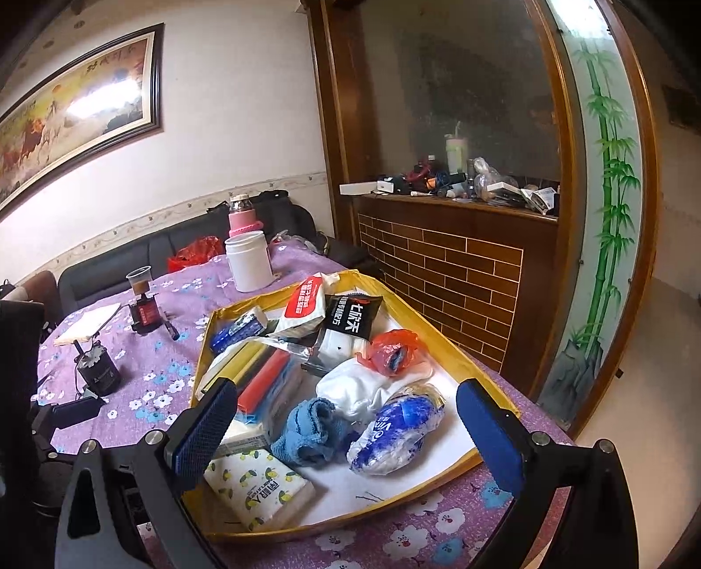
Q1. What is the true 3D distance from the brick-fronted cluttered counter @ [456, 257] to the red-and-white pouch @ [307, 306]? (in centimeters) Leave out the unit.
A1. 73.5

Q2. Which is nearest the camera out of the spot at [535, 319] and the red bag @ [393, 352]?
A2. red bag @ [393, 352]

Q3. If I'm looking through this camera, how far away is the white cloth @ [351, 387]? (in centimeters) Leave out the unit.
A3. 20.5

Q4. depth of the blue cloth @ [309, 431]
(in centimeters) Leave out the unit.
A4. 16.1

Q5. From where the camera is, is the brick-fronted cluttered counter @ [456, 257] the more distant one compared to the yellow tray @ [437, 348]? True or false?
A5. true

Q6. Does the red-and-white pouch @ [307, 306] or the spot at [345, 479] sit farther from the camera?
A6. red-and-white pouch @ [307, 306]

